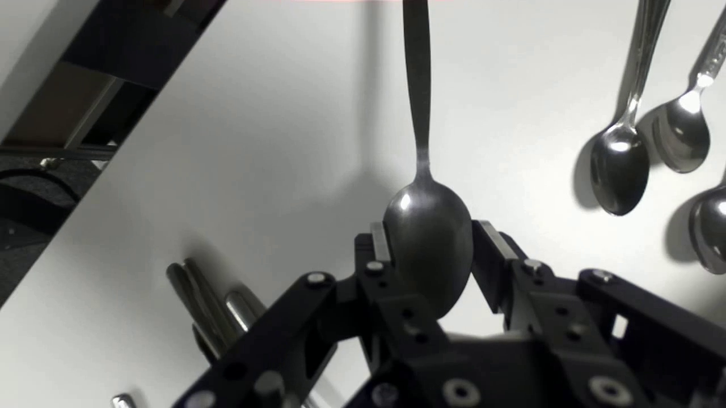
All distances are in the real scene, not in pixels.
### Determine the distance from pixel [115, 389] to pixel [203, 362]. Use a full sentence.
Pixel [203, 362] lies at a distance from pixel [115, 389] of about 69 mm.

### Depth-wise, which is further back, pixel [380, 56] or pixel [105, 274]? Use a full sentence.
Seen from the camera, of pixel [380, 56] and pixel [105, 274] the further one is pixel [105, 274].

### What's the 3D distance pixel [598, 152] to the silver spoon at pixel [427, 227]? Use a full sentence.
Taking depth into account, pixel [598, 152] and the silver spoon at pixel [427, 227] are 114 mm apart.

